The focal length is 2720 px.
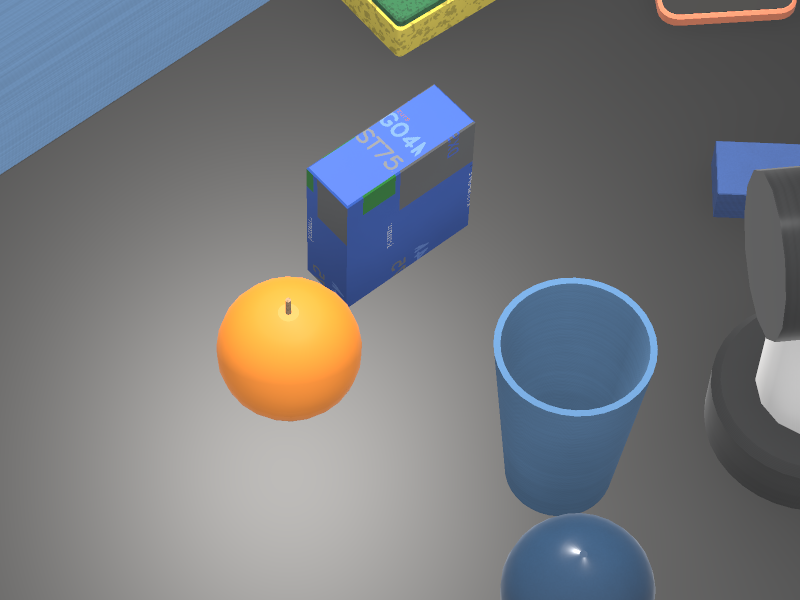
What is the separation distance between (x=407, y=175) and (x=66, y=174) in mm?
189

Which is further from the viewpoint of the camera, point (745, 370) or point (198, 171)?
point (198, 171)

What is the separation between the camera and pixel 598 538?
1.15 metres

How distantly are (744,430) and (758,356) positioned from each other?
40 mm

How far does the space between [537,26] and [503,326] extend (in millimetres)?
273

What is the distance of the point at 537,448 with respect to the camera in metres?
1.17

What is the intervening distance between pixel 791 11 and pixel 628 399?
0.33m

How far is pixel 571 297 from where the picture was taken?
1.18m

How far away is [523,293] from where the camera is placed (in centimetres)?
117.0

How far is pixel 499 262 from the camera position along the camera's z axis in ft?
4.29

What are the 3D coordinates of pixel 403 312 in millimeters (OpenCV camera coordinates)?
(2, 6, 1289)

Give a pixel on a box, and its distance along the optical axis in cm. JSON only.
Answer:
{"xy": [389, 195], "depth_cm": 123.9}

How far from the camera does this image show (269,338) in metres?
1.21

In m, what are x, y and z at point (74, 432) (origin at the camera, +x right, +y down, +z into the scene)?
(-0.149, 0.061, 1.249)

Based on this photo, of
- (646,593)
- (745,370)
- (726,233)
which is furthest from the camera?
(726,233)

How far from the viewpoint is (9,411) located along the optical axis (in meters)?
1.25

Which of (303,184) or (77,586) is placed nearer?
(77,586)

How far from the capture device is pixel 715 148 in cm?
132.4
